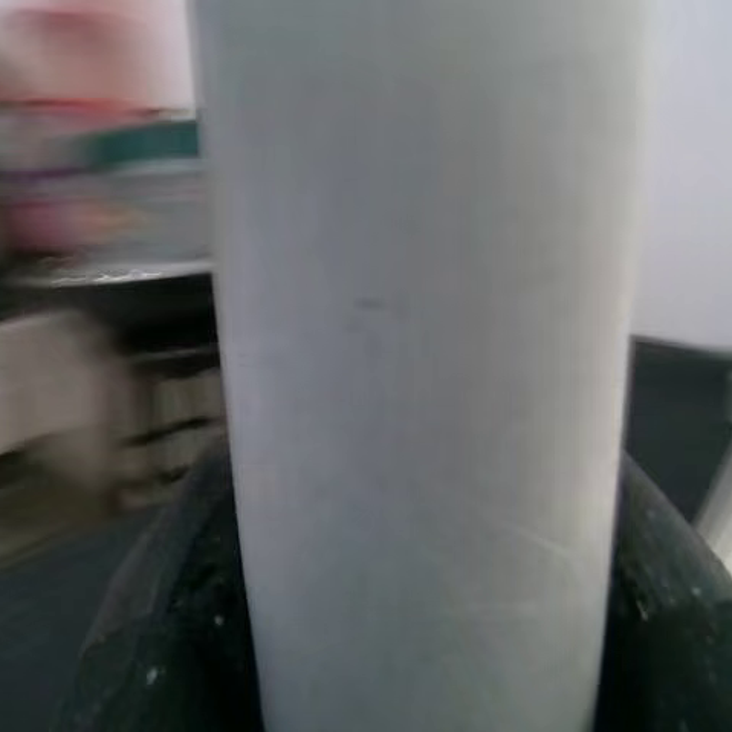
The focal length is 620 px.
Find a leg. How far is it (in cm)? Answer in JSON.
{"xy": [421, 382], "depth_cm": 5.0}
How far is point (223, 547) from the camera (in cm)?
6.1
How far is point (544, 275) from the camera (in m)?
0.050
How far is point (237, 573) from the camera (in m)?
0.060
